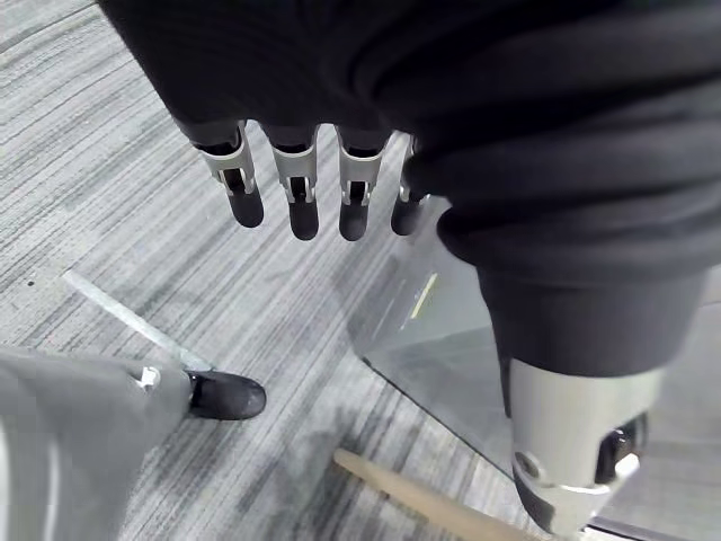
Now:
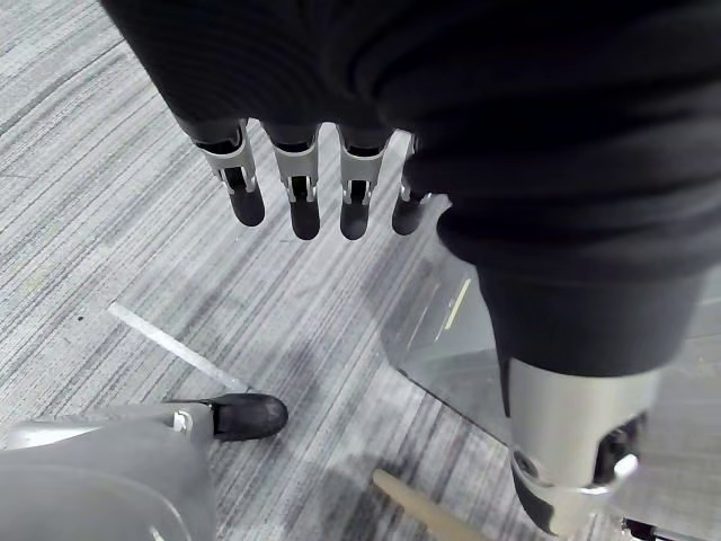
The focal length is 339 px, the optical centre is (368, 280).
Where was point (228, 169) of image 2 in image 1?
on the gripper
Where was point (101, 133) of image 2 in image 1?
[69, 92]
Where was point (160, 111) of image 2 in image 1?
[134, 77]
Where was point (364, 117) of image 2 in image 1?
on the gripper
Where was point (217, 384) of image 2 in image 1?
[179, 363]
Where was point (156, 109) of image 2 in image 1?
[129, 75]
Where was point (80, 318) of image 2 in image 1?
[31, 283]
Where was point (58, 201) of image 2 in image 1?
[14, 157]
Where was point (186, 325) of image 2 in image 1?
[148, 299]
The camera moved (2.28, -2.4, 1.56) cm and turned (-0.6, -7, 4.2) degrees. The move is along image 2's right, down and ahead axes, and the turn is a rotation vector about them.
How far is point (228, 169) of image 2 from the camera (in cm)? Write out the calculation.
Match in image 1: it moves with the camera, so can't triangulate
Depth ≈ 13.7 cm
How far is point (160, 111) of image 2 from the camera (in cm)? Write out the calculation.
Match in image 1: (134, 77)
Lens distortion: small
Without the rotation = (134, 77) rotated by (0.6, 7, -4.2) degrees = (177, 102)
Shift in x = 177 - 160 = 17 px
Pixels from centre = 177 - 368 = -191 px
Depth = (focal length × move right - pixels from centre × move ahead) / shift = (339 × 2.28 - (-191) × 1.56) / 17 = (772.92 - (-297.96)) / 17 = 1070.88 / 17 = 63.0 cm
